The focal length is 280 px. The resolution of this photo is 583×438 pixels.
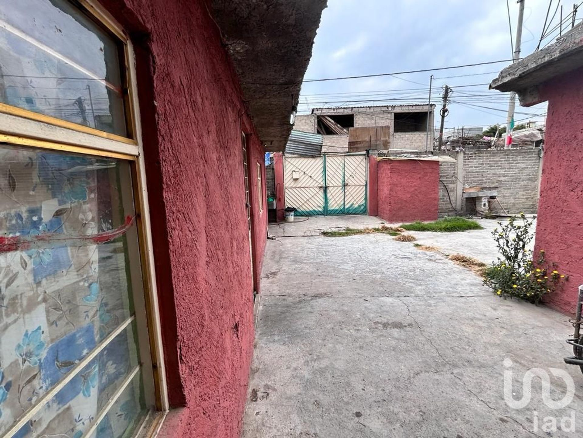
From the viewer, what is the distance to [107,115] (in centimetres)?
71

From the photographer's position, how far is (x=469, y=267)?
498 centimetres

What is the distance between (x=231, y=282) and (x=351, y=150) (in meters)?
12.2

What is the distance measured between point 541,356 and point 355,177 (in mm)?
9301

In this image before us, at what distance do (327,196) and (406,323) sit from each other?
28.2 feet

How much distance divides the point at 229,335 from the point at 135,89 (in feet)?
4.34

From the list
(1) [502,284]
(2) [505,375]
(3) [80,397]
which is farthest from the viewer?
(1) [502,284]

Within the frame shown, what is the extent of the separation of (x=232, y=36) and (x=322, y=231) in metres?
7.16

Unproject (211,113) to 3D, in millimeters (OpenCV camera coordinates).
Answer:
(-416, -549, 1467)

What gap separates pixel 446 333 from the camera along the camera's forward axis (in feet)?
9.58

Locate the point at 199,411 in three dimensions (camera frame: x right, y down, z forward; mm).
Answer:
(-348, 729, 1072)

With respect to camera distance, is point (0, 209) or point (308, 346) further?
point (308, 346)

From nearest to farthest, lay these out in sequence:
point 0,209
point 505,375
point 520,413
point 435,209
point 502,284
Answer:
point 0,209 → point 520,413 → point 505,375 → point 502,284 → point 435,209

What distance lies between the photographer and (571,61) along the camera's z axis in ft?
8.98

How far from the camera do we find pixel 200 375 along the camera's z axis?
43.7 inches

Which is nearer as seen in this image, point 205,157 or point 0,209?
point 0,209

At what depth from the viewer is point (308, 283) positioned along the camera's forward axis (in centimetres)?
442

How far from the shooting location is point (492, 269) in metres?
4.15

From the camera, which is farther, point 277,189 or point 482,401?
point 277,189

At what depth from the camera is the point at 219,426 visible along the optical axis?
4.33 ft

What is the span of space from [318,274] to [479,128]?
28738mm

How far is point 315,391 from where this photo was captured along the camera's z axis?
2137mm

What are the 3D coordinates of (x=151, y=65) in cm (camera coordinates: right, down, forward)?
(-41, -45, 82)
